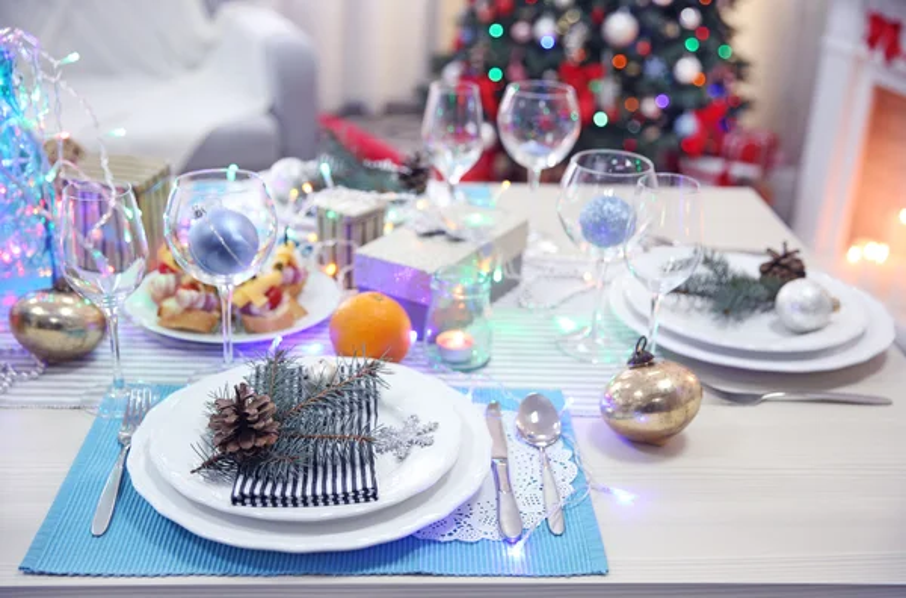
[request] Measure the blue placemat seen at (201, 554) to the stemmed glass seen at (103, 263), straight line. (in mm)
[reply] approx. 297 millimeters
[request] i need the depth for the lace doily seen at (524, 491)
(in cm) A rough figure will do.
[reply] approx. 116 centimeters
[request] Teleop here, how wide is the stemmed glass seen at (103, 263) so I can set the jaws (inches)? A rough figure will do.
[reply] approx. 3 inches
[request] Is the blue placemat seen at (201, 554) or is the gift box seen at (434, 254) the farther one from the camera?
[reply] the gift box
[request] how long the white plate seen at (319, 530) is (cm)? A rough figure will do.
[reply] approx. 25 centimeters
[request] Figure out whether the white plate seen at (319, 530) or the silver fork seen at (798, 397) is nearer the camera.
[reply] the white plate
